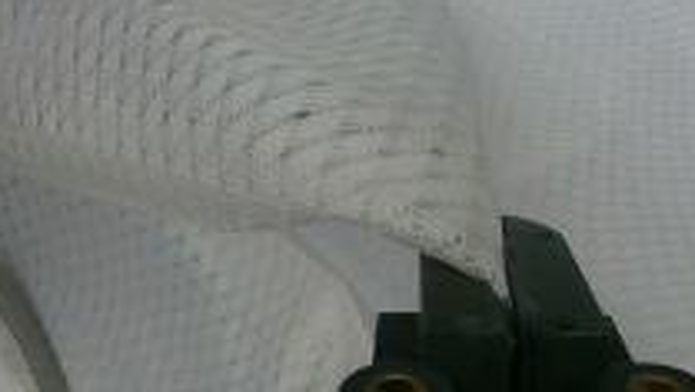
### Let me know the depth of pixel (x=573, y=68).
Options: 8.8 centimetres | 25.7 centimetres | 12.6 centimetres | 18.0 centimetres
25.7 centimetres

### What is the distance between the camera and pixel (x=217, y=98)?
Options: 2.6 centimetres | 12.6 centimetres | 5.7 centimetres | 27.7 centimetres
12.6 centimetres

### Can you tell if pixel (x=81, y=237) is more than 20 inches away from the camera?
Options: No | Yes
No

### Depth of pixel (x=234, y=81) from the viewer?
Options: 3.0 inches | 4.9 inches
4.9 inches

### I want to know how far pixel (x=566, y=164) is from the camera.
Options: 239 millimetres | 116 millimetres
239 millimetres

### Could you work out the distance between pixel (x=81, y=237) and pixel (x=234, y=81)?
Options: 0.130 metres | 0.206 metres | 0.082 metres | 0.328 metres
0.130 metres

